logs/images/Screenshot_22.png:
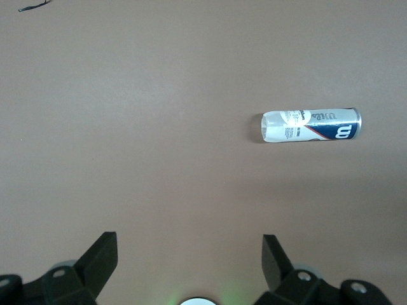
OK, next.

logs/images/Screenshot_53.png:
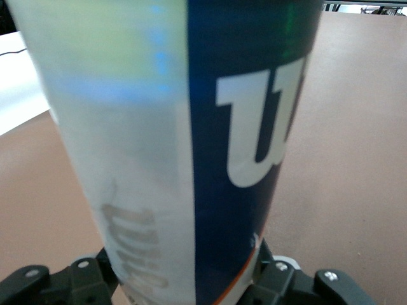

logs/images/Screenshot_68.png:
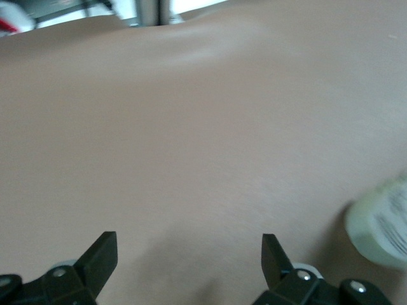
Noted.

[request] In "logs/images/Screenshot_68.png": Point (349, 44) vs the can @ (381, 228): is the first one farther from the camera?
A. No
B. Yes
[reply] B
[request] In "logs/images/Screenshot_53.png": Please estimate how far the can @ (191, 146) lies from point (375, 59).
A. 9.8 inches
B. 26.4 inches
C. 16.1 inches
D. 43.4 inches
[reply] B
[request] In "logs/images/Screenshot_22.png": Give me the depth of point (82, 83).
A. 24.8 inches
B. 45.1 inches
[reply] A
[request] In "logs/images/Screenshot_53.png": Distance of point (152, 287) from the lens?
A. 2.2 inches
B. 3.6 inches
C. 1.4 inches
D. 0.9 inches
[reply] B
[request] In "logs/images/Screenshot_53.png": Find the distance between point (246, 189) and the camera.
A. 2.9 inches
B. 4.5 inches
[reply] A
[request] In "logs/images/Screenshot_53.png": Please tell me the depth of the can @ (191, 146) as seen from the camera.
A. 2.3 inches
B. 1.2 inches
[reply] A
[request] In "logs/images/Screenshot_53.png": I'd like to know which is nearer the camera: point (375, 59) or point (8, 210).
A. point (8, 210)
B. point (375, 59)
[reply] A
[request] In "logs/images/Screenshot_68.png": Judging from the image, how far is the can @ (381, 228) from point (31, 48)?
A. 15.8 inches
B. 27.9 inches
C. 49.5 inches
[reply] A
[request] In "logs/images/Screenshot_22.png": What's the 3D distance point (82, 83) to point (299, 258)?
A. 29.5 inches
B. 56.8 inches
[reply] A
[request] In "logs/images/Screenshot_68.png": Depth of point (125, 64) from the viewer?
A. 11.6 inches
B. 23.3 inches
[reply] A
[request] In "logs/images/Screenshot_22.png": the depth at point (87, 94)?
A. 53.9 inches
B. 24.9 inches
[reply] B
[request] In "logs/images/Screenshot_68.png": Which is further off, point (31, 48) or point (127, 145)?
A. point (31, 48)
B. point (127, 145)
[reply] A
